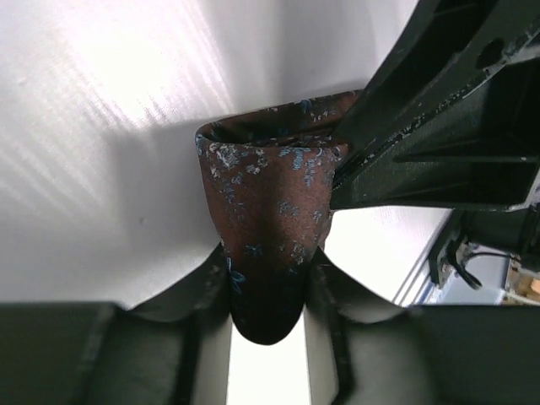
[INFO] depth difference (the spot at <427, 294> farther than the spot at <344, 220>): 0.168 metres.
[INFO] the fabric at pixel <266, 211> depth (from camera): 0.098 metres.
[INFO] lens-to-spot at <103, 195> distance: 0.109 metres.
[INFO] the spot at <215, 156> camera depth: 0.101 metres.
